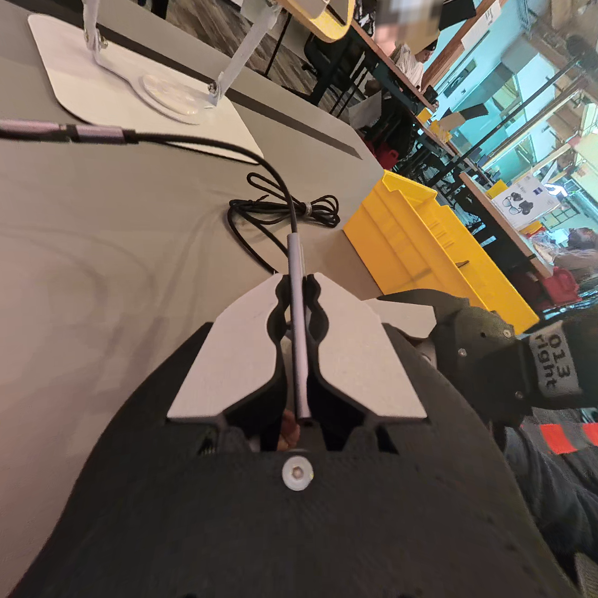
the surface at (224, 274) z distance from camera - 23 centimeters
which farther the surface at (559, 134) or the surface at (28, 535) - The surface at (559, 134)
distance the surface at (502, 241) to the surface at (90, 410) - 195 centimeters
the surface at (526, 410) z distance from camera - 16 centimeters
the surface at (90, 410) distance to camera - 13 centimeters
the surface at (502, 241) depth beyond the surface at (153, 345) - 134 centimeters
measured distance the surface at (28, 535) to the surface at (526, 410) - 26 centimeters
